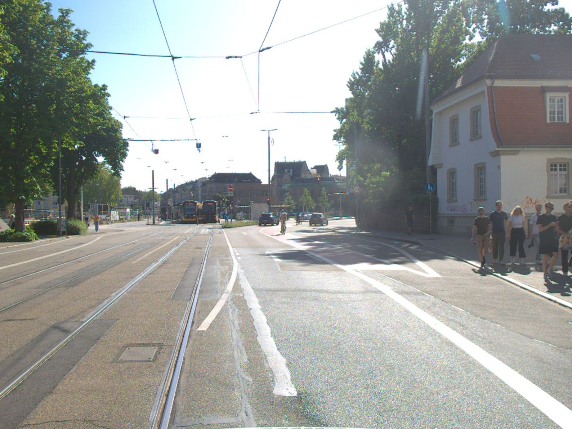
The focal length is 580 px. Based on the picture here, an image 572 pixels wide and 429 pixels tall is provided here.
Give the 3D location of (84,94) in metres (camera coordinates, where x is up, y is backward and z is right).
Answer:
(6.55, -33.02, -11.54)

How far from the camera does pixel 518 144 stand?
29519mm

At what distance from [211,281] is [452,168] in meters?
26.5

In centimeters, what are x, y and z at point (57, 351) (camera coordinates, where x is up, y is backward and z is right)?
(-148, -658, -260)

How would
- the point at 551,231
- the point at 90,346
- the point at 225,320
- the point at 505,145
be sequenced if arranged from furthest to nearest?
the point at 505,145, the point at 551,231, the point at 225,320, the point at 90,346

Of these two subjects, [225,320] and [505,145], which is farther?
[505,145]

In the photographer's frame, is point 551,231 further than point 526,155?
No

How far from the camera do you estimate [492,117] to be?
30.1 m

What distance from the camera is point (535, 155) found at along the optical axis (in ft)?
99.0

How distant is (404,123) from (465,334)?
147 ft

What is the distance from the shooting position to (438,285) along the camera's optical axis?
13125 mm

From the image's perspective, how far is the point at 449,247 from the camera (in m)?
24.8

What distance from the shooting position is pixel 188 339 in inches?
279

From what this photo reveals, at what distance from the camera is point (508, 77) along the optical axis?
99.9 feet

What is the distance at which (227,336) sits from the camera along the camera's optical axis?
283 inches

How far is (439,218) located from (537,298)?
27116mm

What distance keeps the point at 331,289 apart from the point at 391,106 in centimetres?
3888

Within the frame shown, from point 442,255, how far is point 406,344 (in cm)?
1522

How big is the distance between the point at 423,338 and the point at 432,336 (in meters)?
0.23

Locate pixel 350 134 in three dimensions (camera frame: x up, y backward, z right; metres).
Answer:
(6.87, -52.52, 5.82)

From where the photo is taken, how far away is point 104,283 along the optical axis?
13.0 metres

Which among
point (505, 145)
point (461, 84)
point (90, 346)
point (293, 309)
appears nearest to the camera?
point (90, 346)

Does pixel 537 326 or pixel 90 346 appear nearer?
pixel 90 346
